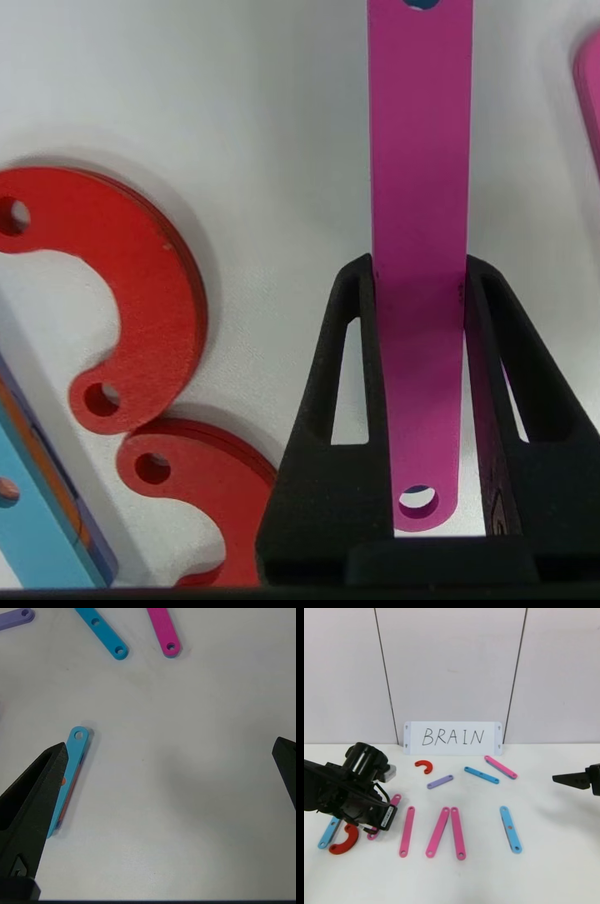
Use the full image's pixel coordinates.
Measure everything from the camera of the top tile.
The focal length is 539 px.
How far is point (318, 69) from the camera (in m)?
0.12
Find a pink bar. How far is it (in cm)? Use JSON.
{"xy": [419, 249], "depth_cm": 11.3}
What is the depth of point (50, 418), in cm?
14.9
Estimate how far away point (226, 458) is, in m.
0.14
